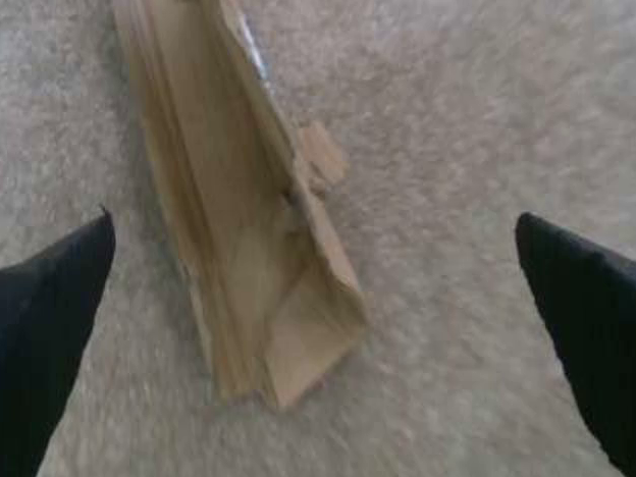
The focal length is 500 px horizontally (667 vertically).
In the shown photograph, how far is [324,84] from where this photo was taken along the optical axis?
246 millimetres

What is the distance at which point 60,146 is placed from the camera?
23.3 cm

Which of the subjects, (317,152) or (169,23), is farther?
(169,23)

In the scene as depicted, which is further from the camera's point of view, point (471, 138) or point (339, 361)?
point (471, 138)

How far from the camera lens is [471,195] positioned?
0.740 feet

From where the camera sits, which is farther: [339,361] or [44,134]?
[44,134]

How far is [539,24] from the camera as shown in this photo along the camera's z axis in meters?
0.256

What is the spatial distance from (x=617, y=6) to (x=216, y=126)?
0.680 feet

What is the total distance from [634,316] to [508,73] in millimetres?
176

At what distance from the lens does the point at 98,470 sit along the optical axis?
186 millimetres

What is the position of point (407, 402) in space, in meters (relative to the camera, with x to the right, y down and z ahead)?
(0.034, 0.048, 0.197)

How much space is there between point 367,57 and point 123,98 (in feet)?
0.410

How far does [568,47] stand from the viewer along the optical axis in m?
0.251

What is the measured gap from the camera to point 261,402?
19.6cm

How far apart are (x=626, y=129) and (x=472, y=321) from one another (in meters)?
0.105

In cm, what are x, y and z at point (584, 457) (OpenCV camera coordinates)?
(9.9, 6.1, 19.1)

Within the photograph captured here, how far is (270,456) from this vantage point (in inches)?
7.47

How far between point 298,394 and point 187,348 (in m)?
0.050

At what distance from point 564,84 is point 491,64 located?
0.111 ft

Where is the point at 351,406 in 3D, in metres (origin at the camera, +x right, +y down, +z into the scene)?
(0.012, 0.050, 0.196)

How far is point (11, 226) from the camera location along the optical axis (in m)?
0.219
